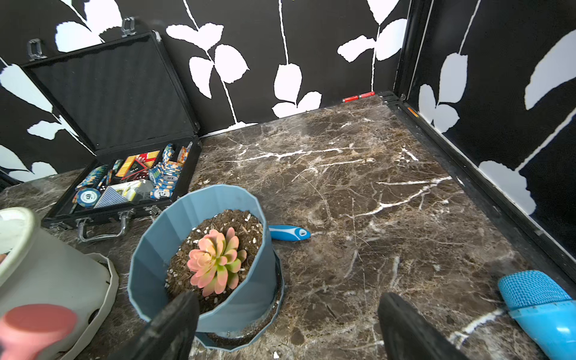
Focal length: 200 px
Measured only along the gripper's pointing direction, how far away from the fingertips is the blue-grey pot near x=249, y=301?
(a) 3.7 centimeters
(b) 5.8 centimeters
b

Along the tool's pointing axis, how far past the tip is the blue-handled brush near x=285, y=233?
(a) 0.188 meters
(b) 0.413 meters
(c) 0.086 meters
a

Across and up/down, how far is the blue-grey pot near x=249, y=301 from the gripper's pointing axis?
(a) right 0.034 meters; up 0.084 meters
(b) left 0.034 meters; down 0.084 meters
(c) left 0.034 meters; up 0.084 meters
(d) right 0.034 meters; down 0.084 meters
b

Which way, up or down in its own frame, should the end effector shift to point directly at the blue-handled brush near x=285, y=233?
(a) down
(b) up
a

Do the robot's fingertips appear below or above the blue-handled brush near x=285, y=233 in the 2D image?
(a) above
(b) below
b

